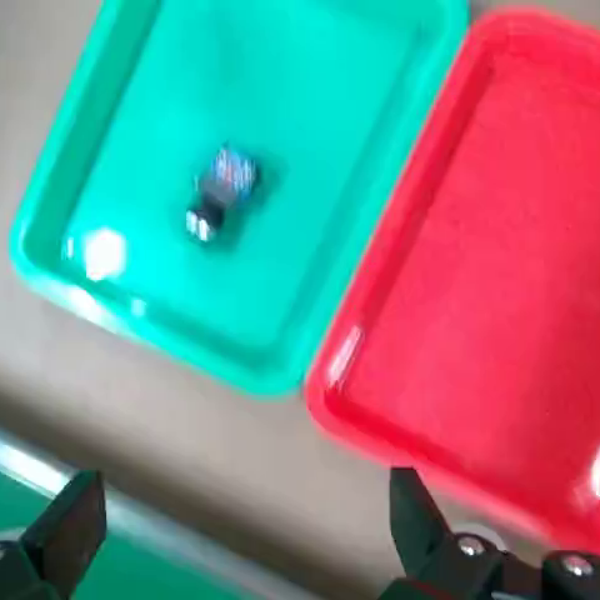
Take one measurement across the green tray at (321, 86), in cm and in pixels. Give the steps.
True span ~ 25.7 cm
Edge pixels: (77, 71), (382, 207)
Span in the image = sqrt((382 - 77)**2 + (207 - 71)**2) = 334 px
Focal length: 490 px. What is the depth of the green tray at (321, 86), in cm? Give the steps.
Depth = focal length * true span / span in the image = 490 * 25.7 / 334 = 37.7 cm
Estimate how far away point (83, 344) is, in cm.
41.1
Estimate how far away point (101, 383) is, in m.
0.410
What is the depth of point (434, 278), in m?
0.370
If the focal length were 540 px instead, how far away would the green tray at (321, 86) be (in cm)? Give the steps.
Depth = focal length * true span / span in the image = 540 * 25.7 / 334 = 41.6 cm
